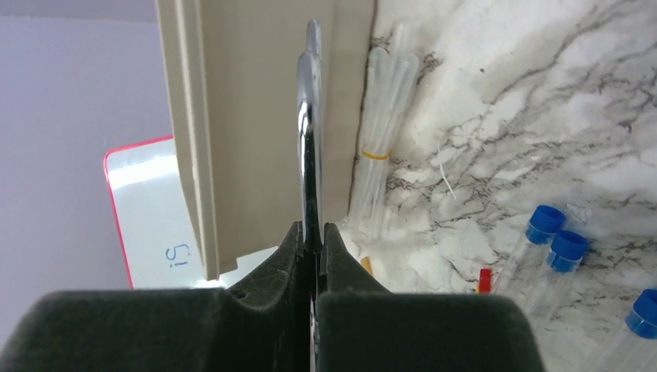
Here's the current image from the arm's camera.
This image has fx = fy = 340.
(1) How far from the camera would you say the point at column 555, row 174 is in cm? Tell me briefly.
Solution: I'd estimate 16 cm.
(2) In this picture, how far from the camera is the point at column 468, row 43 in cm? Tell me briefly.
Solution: About 19 cm.
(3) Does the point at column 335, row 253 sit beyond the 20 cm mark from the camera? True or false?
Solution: false
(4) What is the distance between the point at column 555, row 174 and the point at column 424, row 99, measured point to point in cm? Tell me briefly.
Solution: That's roughly 10 cm.
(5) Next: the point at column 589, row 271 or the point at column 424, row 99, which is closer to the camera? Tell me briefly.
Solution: Should be the point at column 589, row 271.
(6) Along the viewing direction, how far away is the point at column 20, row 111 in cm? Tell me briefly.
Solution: 60 cm or so.
